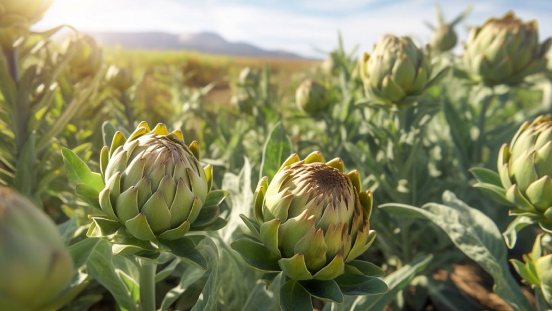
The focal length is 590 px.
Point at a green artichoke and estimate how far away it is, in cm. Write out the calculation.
Pixel: (154, 188)
Edge pixels: (101, 174), (217, 204)
Size in pixels = sqrt((217 - 101)**2 + (204 - 174)**2) = 120 px
Physical size ~ 9.5 cm
Distance from the camera = focal length * physical size / size in pixels = 590 * 9.5 / 120 = 46.7 cm
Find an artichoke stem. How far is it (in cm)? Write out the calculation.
Pixel: (19, 106)
Edge pixels: (10, 47), (20, 153)
Size in pixels = sqrt((20 - 10)**2 + (153 - 47)**2) = 106 px
Physical size ~ 12.1 cm
Distance from the camera = focal length * physical size / size in pixels = 590 * 12.1 / 106 = 67.3 cm
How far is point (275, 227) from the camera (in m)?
0.47
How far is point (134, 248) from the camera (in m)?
0.46
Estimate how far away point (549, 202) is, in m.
0.54
